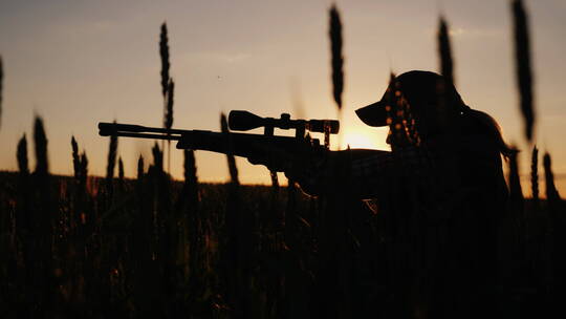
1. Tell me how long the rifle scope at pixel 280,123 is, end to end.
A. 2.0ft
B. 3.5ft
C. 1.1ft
C
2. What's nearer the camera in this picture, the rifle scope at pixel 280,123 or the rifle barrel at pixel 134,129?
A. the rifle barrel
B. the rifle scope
A
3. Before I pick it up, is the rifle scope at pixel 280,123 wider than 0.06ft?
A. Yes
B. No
A
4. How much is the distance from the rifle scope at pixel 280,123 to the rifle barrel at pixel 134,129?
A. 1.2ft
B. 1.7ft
B
